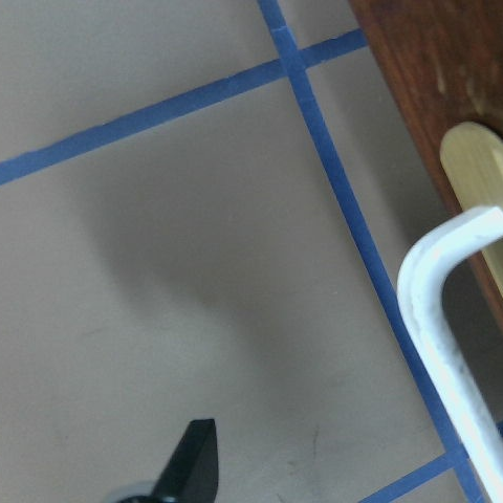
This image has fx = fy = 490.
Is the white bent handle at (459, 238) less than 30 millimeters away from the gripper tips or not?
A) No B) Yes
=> A
